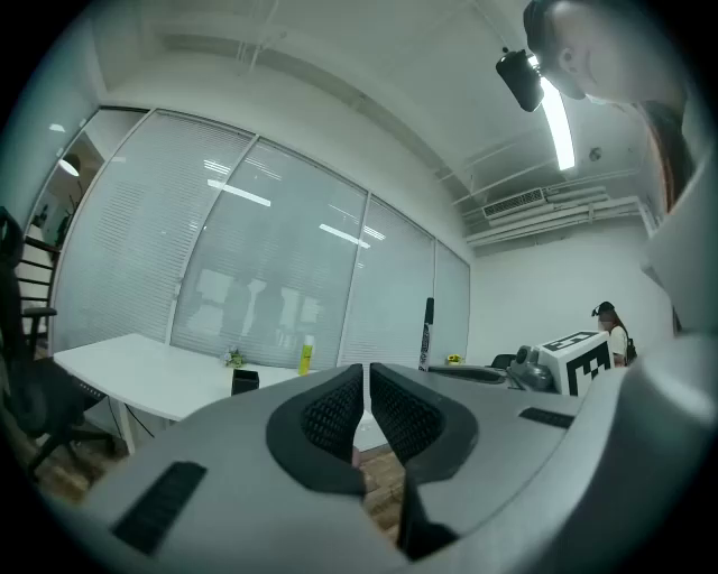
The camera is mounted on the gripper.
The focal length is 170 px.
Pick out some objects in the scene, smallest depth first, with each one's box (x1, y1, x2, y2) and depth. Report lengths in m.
small potted plant: [221, 345, 243, 369]; 0.715 m
yellow-green bottle: [298, 335, 314, 376]; 0.939 m

